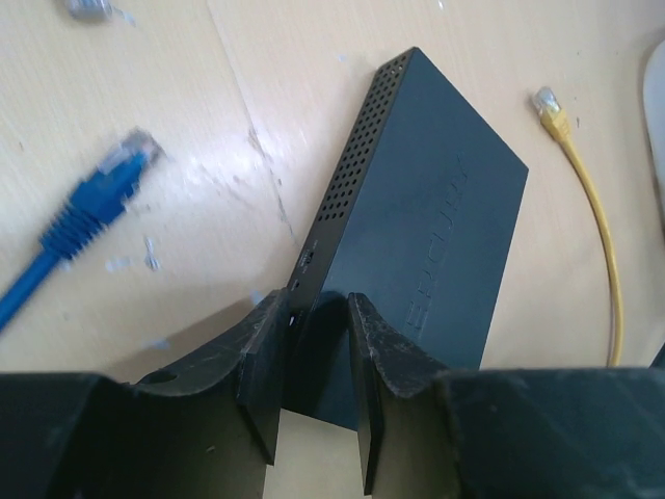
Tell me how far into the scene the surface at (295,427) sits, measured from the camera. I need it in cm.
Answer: 16.4 centimetres
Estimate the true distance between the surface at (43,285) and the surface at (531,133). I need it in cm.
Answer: 28.3 centimetres
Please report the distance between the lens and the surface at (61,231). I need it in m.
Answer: 0.113 metres
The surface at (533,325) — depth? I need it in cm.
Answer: 26.7 centimetres
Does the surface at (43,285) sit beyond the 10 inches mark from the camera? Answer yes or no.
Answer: no
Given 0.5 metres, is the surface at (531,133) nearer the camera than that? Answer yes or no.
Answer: yes
